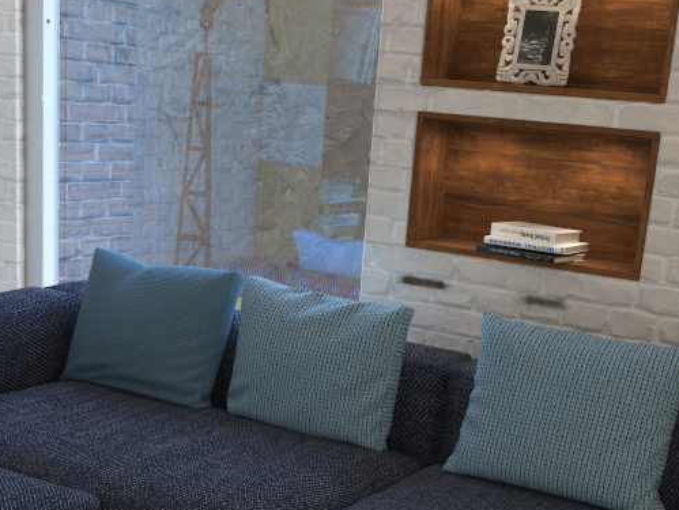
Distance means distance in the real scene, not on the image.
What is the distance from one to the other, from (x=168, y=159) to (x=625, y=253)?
168cm

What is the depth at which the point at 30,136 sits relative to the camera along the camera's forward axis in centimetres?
443

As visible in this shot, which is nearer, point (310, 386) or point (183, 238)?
point (310, 386)

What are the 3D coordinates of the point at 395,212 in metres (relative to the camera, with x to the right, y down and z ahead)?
(0.16, -0.11, 3.42)

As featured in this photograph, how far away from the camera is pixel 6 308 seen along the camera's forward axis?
135 inches

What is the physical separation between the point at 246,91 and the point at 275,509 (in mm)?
1785

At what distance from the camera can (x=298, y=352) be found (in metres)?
3.13

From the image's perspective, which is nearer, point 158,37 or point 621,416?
point 621,416

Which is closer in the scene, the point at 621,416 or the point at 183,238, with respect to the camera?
the point at 621,416

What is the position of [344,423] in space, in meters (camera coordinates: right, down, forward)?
(0.01, 0.44, 3.04)

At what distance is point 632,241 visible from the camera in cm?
324

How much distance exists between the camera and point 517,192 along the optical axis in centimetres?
341

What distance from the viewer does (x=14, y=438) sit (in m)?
2.92

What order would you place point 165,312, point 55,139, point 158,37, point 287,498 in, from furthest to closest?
point 55,139 > point 158,37 > point 165,312 > point 287,498

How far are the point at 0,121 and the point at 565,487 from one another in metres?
2.68

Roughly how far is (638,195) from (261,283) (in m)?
1.04

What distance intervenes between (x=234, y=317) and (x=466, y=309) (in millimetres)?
678

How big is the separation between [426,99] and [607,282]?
711mm

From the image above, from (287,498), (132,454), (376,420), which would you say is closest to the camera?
(287,498)

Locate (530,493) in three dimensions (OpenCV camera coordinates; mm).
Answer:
(450, 559, 2748)

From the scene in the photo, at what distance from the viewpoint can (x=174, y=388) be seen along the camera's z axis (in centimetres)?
331

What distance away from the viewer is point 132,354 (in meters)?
3.38

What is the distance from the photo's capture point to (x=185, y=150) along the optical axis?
4141 mm
